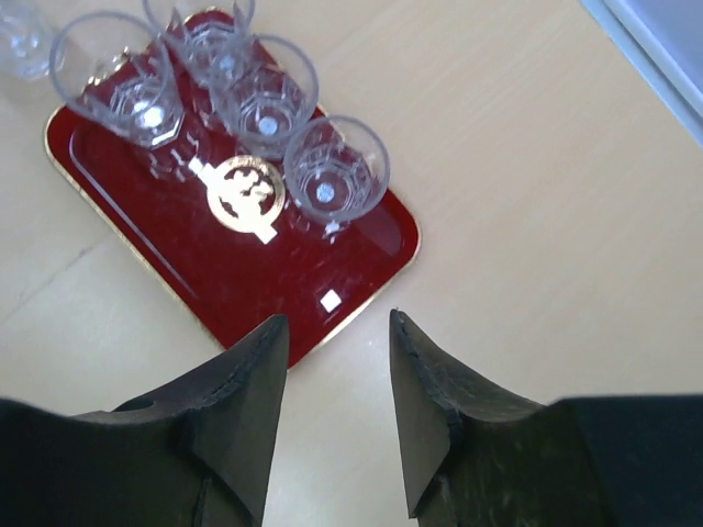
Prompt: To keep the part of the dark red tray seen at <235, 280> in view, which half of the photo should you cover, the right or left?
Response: Right

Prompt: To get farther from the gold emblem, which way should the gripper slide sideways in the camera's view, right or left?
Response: Right

